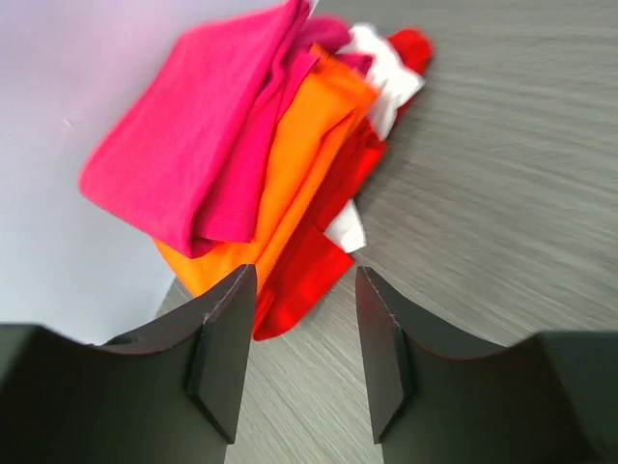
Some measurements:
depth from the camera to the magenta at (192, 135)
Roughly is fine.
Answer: Approximately 0.30 m
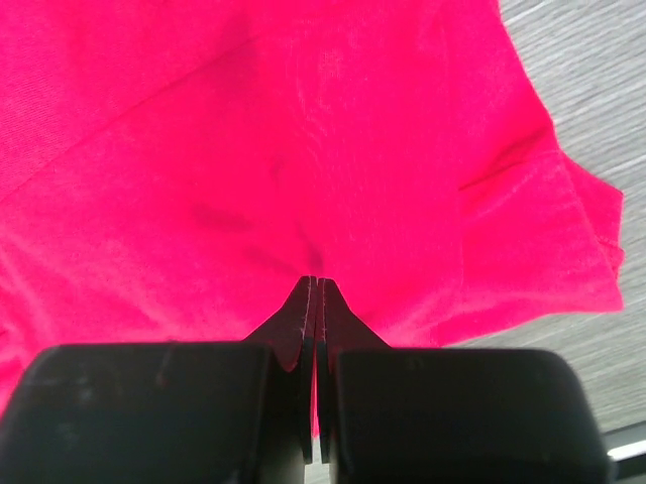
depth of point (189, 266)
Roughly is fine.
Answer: Approximately 0.16 m
